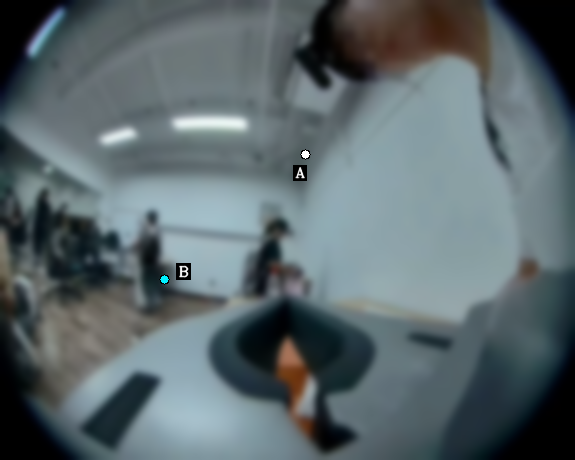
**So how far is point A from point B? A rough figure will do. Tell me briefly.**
Measured point to point, point A and point B are 4.2 meters apart.

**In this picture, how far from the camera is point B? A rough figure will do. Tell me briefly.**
From the viewpoint of this photo, point B is 2.4 meters away.

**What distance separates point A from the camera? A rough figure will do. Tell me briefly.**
Point A has a depth from the camera of 2.7 meters.

